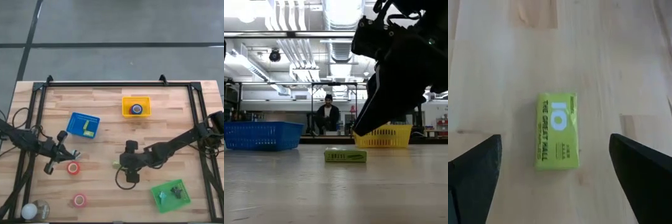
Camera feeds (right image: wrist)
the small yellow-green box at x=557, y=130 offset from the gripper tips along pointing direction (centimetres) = 2.5
